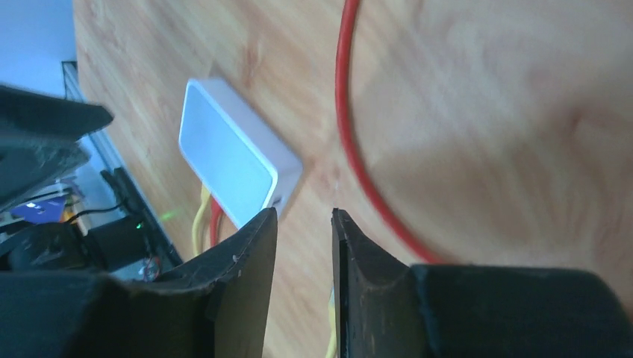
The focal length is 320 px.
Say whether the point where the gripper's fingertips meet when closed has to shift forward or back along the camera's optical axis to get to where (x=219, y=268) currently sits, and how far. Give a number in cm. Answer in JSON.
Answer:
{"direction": "back", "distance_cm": 7.1}

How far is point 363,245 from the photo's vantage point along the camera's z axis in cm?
9.7

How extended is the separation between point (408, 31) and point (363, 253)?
3.76 inches

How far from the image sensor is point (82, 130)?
0.773 feet

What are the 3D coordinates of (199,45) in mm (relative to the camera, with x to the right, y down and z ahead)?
(-84, -98, 236)

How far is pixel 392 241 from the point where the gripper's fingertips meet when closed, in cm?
5.4

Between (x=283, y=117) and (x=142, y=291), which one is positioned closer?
(x=142, y=291)

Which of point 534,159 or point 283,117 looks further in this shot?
point 283,117

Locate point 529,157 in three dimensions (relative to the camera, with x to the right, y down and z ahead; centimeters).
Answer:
(7.9, -0.7, 11.6)

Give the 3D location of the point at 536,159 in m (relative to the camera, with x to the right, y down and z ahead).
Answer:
(0.081, -0.006, 0.115)

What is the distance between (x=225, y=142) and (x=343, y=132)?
86mm

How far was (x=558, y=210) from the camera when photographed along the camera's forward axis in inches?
4.51

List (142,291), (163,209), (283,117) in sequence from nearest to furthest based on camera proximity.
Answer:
(142,291) → (283,117) → (163,209)

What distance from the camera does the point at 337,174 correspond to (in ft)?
0.595

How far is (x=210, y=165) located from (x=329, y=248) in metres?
0.104

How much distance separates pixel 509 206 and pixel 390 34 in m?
0.086

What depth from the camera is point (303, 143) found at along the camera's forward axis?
0.193 metres

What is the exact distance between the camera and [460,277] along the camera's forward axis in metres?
0.033

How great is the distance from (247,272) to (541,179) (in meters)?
0.108

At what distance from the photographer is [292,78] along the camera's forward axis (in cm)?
18.4

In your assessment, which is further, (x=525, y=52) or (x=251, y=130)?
(x=251, y=130)

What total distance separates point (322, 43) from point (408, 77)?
0.050 metres

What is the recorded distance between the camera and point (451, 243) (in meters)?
0.147

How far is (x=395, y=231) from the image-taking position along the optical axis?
16.2 centimetres

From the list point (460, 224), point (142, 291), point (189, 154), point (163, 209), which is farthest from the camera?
point (163, 209)

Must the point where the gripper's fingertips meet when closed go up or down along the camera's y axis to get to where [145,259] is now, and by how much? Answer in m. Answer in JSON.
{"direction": "down", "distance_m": 0.092}

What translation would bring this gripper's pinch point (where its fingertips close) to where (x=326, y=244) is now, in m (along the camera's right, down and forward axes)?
(0.014, 0.025, 0.056)
